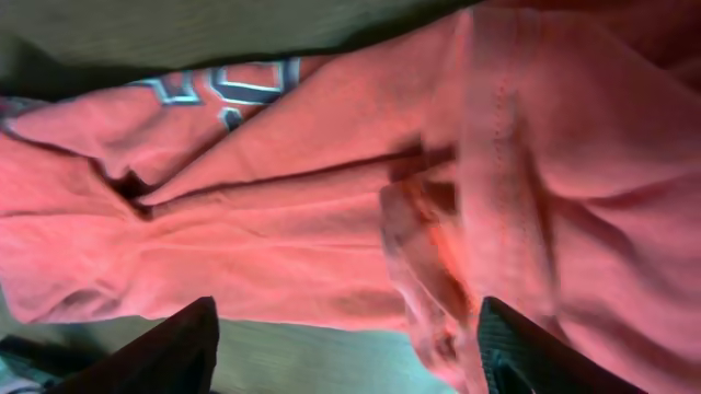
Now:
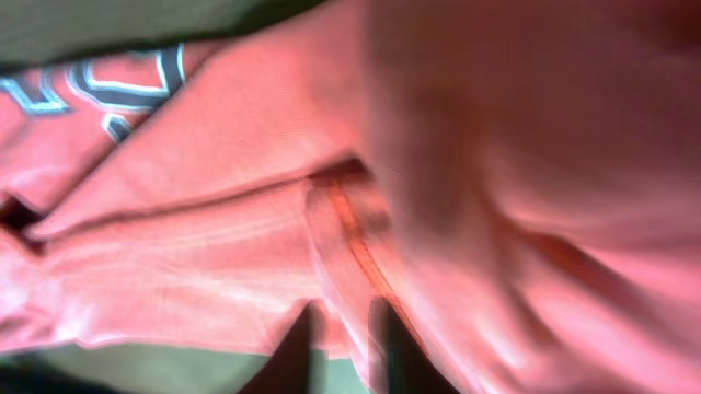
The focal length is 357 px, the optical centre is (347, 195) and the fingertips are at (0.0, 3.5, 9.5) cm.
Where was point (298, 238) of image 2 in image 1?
[368, 209]
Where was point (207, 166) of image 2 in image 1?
[305, 146]
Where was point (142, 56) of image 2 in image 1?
[264, 64]
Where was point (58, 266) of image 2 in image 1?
[155, 232]
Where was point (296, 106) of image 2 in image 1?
[384, 101]
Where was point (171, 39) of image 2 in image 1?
[287, 54]
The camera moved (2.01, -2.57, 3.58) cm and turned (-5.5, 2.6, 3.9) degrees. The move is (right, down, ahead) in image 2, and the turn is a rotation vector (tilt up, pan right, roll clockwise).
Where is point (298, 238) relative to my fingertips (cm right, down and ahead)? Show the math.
In image 1: (368, 209)
Lens distortion: small
Without the rotation = (368, 209) rotated by (5.5, -2.6, -3.9) degrees = (352, 174)
Shift in y = 174 - 238 = -64 px
Pixels from centre = 174 - 195 = -21 px
Depth = (focal length × move down - pixels from centre × move ahead) / shift = (357 × (-2.57) - (-21) × 3.58) / (-64) = (-917.49 - (-75.18)) / (-64) = -842.31 / (-64) = 13.2 cm
Right of the camera = (x - centre x) × depth / focal length = (298 - 347) × 13.2 / 357 = -1.8 cm
Down from the camera = (y - centre y) × depth / focal length = (238 - 195) × 13.2 / 357 = 1.6 cm
Offset = (right, down, depth) - fingertips = (-1.8, 1.6, 13.2) - (0.0, 3.5, 9.5) = (-1.8, -1.9, 3.7) cm
Between the fingers? no
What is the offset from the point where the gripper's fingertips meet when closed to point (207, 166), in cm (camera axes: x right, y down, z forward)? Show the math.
In image 1: (305, 146)
Lens distortion: small
Without the rotation = (305, 146) rotated by (5.5, -2.6, -3.9) degrees = (283, 114)
Shift in x = 283 - 207 = 76 px
Pixels from centre = 283 - 347 = -64 px
Depth = (focal length × move right - pixels from centre × move ahead) / shift = (357 × 2.01 - (-64) × 3.58) / 76 = (717.57 - (-229.12)) / 76 = 946.69 / 76 = 12.5 cm
Right of the camera = (x - centre x) × depth / focal length = (207 - 347) × 12.5 / 357 = -4.9 cm
Down from the camera = (y - centre y) × depth / focal length = (166 - 195) × 12.5 / 357 = -1.0 cm
Offset = (right, down, depth) - fingertips = (-4.9, -1.0, 12.5) - (0.0, 3.5, 9.5) = (-4.9, -4.5, 3.0) cm
Between the fingers? no
